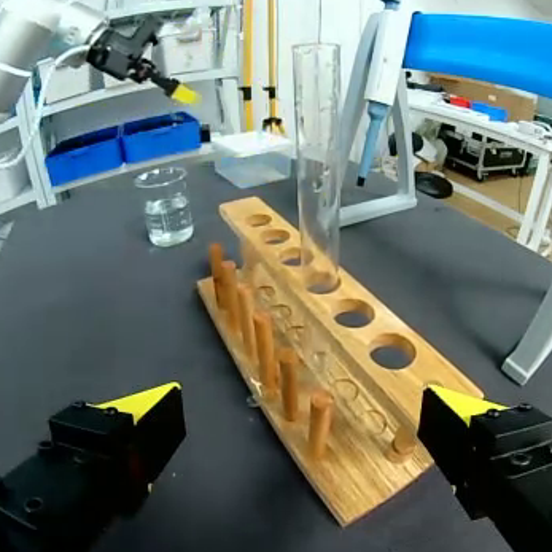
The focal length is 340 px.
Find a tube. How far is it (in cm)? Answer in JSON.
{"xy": [317, 59], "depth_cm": 11.4}
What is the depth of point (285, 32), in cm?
199.4
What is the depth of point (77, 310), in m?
0.288
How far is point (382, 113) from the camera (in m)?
0.296
